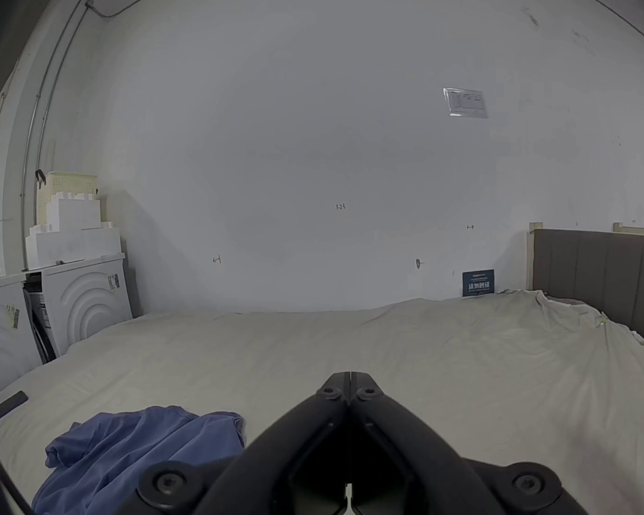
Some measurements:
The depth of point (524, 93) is 96cm.
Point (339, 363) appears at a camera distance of 65cm.
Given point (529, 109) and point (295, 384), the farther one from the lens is point (529, 109).
